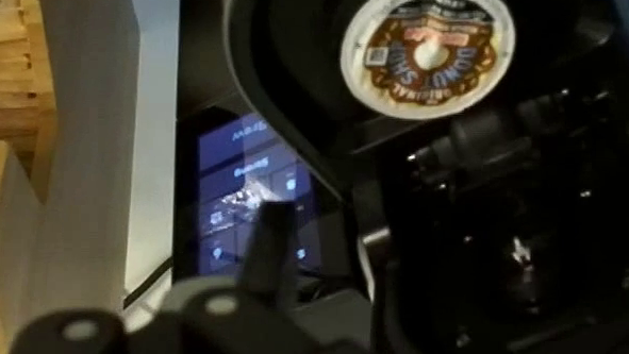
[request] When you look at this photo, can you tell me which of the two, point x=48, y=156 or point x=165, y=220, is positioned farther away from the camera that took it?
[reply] Point x=165, y=220.
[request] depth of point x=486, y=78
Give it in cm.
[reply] ~23.7 centimeters.
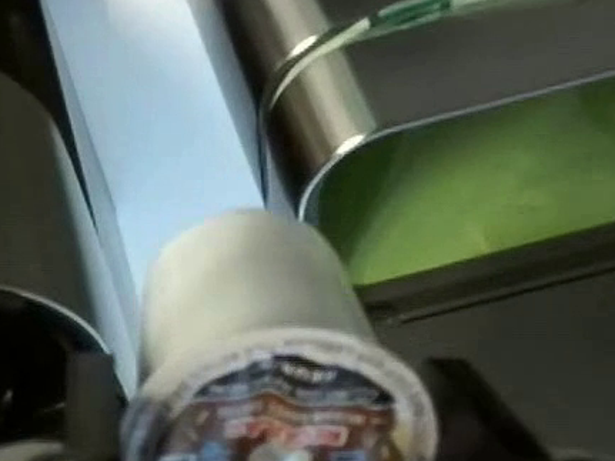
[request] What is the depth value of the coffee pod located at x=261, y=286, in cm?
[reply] ~16.8 centimeters.
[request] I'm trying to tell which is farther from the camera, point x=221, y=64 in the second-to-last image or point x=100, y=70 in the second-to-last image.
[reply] Point x=100, y=70 in the second-to-last image.
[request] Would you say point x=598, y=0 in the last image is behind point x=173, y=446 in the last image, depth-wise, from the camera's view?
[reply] Yep.
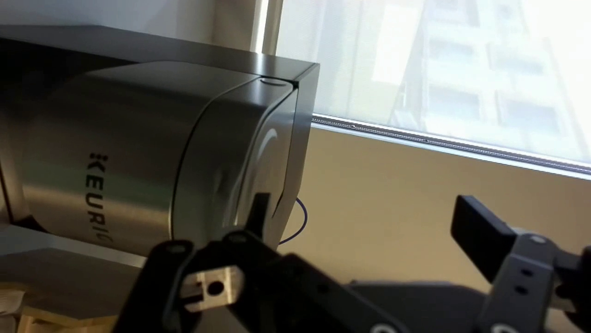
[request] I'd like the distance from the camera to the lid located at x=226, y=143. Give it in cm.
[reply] ~18.6 centimeters.
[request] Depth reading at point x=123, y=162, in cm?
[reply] ~18.5 centimeters.
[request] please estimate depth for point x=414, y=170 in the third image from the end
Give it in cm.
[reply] ~27.4 centimeters.
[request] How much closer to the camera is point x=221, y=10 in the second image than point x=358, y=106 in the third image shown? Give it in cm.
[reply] 50.8 centimeters.
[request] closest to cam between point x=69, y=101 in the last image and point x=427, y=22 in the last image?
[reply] Point x=69, y=101 in the last image.
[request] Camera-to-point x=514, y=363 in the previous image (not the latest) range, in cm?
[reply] ~44.9 centimeters.
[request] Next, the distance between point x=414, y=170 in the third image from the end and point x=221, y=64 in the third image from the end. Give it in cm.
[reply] ~14.5 centimeters.
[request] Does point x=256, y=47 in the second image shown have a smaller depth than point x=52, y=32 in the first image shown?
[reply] Nope.
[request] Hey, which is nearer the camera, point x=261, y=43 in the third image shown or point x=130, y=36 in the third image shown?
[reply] Point x=130, y=36 in the third image shown.
